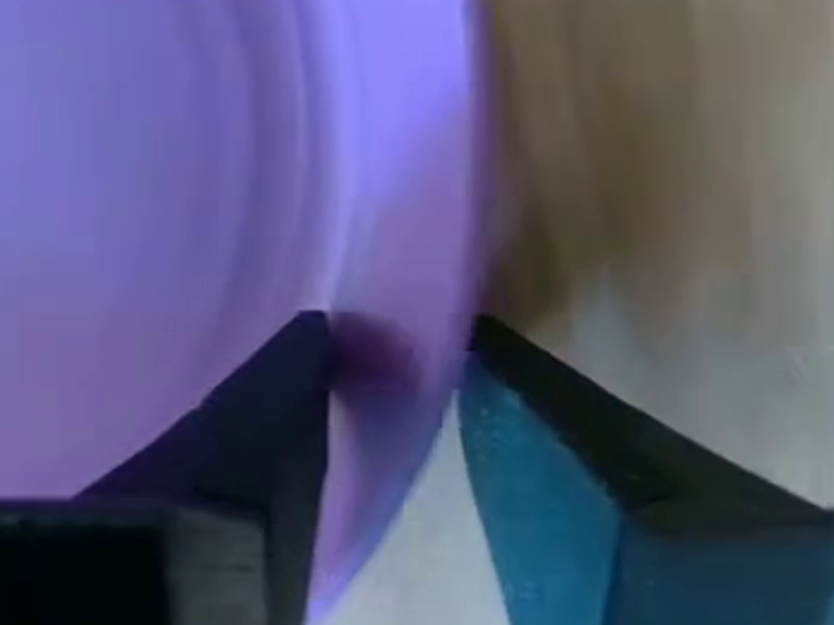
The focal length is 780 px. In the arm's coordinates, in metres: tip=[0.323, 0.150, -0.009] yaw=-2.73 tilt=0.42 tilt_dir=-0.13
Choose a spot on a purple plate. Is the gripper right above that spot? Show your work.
Purple plate: at (20, 85)
Spot straight below the gripper: (404, 348)
Error right in the picture ≈ -0.058 m
Error up in the picture ≈ 0.038 m
Picture right, in the arm's axes = (cos(yaw), sin(yaw)) = (cos(-2.73), sin(-2.73)) = (-0.916, -0.400)
Picture up, in the arm's axes = (-sin(yaw), cos(yaw)) = (0.400, -0.916)
Move = error right × picture right + error up × picture up = -0.058 × (-0.916, -0.400) + 0.038 × (0.400, -0.916) = (0.068, -0.012) m
Goal = tip + move = (0.323, 0.150) + (0.068, -0.012) = (0.391, 0.138) m
Distance to move = √(0.068² + (-0.012)²) = 0.069 m
Lined up (within 0.02 m)? 0.069 ≥ 0.02, so no
